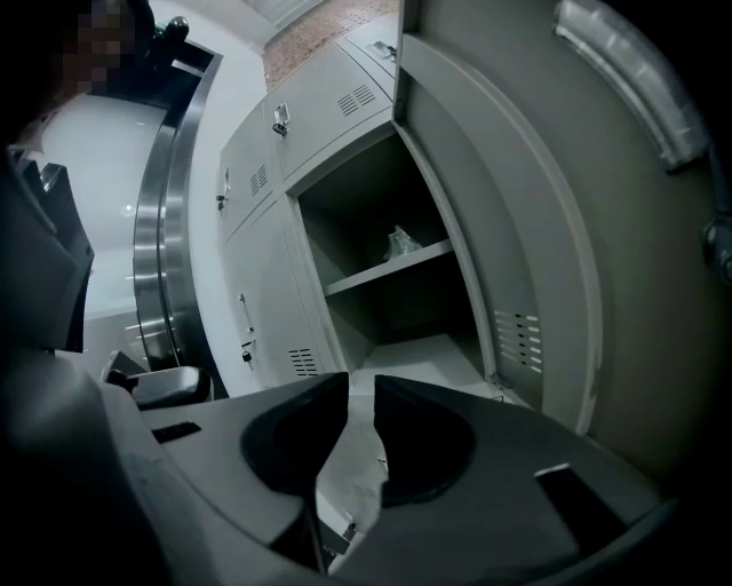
Question: Which one's nearer, point (319, 198) or point (367, 443)?
Answer: point (367, 443)

Question: Which one's nearer, point (272, 317) or point (478, 155)?
Answer: point (478, 155)

Question: Which one's nearer, point (494, 371) or point (246, 182)?
Answer: point (494, 371)

Question: Guess how far point (252, 204) is from the lens.
Answer: 371 mm

